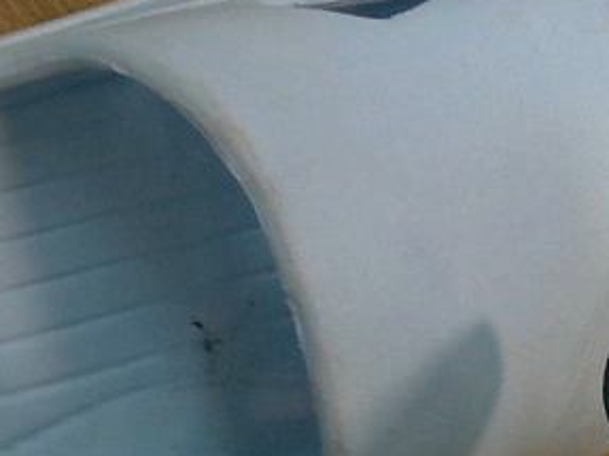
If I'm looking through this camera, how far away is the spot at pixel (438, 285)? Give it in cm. 10.9 cm.
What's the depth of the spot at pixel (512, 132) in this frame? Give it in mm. 119 mm.
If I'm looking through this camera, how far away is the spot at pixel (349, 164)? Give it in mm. 103 mm.
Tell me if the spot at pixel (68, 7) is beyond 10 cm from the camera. Yep.
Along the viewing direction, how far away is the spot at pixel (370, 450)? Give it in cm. 10.3 cm.
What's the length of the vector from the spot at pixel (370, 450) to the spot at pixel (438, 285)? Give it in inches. 0.9 in.
